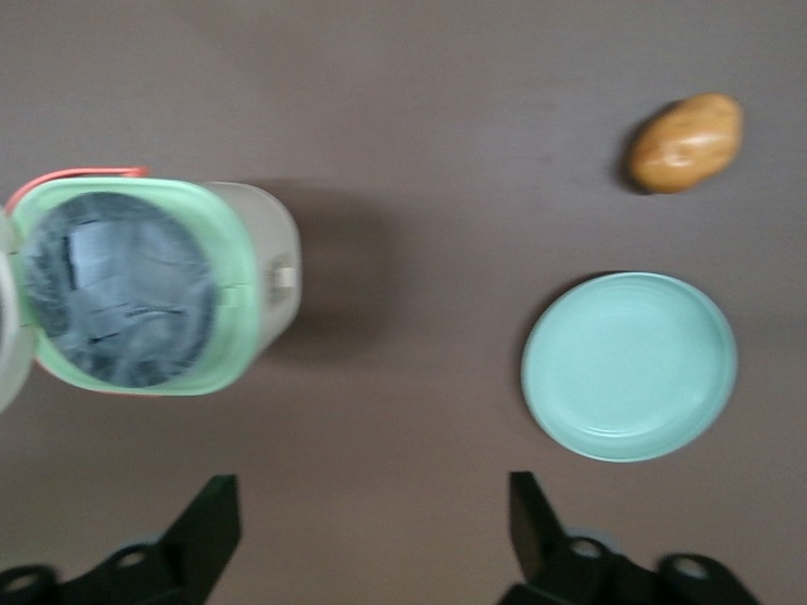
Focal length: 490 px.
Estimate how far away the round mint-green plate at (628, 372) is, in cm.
46.9
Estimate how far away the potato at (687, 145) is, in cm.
41.4
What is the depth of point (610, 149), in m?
0.450
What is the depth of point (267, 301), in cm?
38.3
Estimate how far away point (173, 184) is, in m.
0.326
